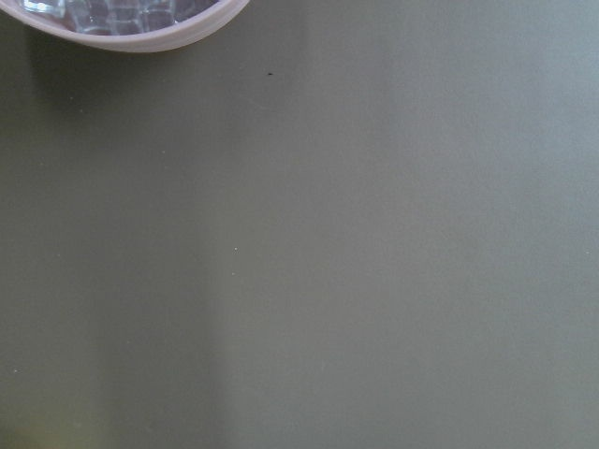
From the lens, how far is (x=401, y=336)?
0.338m

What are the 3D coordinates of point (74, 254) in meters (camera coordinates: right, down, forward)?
(-0.170, 0.024, 0.326)

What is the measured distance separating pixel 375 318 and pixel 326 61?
20.0cm

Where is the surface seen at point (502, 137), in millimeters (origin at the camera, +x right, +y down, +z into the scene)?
(155, -66, 332)

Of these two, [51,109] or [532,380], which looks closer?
[51,109]

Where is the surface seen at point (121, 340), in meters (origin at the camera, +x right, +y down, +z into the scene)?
(-0.137, 0.090, 0.330)

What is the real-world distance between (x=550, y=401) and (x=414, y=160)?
0.730 feet

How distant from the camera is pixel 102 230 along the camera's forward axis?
12.82 inches

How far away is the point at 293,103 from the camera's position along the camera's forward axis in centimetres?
32.6

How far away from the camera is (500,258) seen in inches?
13.27

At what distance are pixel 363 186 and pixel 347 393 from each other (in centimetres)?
16.2

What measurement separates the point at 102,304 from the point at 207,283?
0.265 feet

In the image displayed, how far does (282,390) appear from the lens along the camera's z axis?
337 mm

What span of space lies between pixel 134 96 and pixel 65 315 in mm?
173

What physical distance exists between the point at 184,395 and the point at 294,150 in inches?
8.14

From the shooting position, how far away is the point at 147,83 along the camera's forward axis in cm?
32.1

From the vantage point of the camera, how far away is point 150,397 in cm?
33.3

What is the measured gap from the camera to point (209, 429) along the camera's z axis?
336mm

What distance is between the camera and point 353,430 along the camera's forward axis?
1.117 ft
